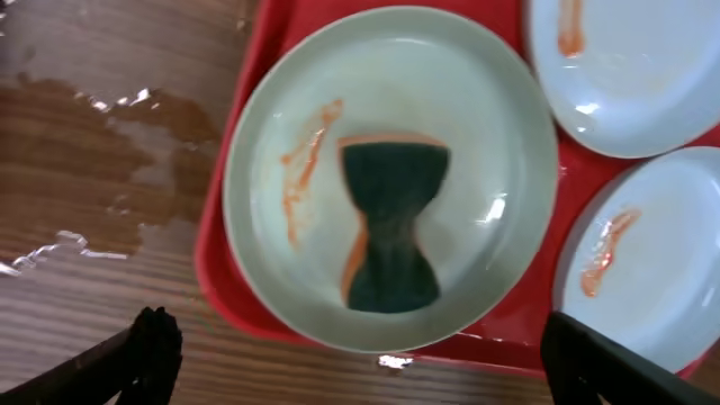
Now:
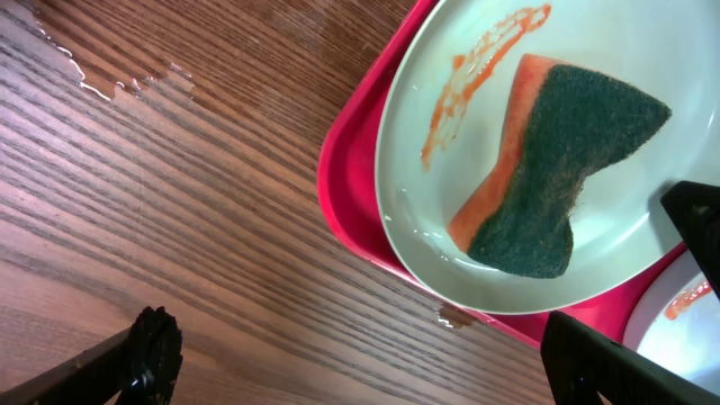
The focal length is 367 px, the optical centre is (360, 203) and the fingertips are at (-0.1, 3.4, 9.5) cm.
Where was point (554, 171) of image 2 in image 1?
[382, 222]
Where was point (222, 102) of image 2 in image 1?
[111, 250]
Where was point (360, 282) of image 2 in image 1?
[291, 359]
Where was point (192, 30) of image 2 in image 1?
[70, 207]
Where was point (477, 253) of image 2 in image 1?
[356, 304]
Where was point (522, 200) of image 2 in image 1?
[371, 251]
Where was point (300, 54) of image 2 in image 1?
[161, 195]
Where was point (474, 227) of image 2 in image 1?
[349, 282]
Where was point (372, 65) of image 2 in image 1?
[211, 184]
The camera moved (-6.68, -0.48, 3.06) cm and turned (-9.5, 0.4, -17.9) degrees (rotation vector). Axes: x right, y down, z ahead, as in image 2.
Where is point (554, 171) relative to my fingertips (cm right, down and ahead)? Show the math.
In image 1: (382, 222)
Lens distortion: small
With the camera's turn undone = (382, 222) rotated by (9.5, -0.4, 17.9) degrees = (382, 167)
Shift in x = 382 - 554 = -172 px
Pixels from centre = 382 - 360 = 22 px
Depth = (focal length * move right - pixels from centre * move ahead) / shift = (367 * (-6.68) - 22 * 3.06) / (-172) = (-2451.56 - 67.32) / (-172) = -2518.88 / (-172) = 14.6 cm
Right of the camera = (x - centre x) * depth / focal length = (554 - 360) * 14.6 / 367 = 7.7 cm
Down from the camera = (y - centre y) * depth / focal length = (171 - 203) * 14.6 / 367 = -1.3 cm
Offset = (right, down, depth) - fingertips = (7.7, -1.3, 14.6) - (-0.1, 3.4, 9.5) = (7.8, -4.7, 5.1) cm
Is that point where the fingertips would close? no
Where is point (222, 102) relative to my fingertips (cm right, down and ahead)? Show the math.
In image 1: (111, 250)
Lens distortion: small
With the camera's turn undone = (111, 250) rotated by (9.5, -0.4, 17.9) degrees = (112, 110)
Shift in x = 112 - 222 = -110 px
Pixels from centre = 112 - 360 = -248 px
Depth = (focal length * move right - pixels from centre * move ahead) / shift = (367 * (-6.68) - (-248) * 3.06) / (-110) = (-2451.56 - (-758.88)) / (-110) = -1692.68 / (-110) = 15.4 cm
Right of the camera = (x - centre x) * depth / focal length = (222 - 360) * 15.4 / 367 = -5.8 cm
Down from the camera = (y - centre y) * depth / focal length = (102 - 203) * 15.4 / 367 = -4.2 cm
Offset = (right, down, depth) - fingertips = (-5.8, -4.2, 15.4) - (-0.1, 3.4, 9.5) = (-5.7, -7.6, 5.9) cm
Is that point where the fingertips would close? no
